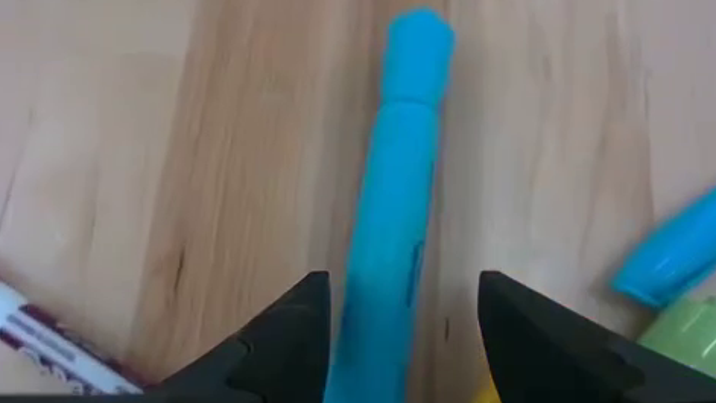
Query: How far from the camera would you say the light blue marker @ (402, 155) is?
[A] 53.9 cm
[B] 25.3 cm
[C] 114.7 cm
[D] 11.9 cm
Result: [D]
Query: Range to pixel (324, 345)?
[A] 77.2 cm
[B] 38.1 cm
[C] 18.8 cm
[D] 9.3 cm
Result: [D]
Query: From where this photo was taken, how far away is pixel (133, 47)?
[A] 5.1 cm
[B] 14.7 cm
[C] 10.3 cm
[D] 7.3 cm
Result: [B]
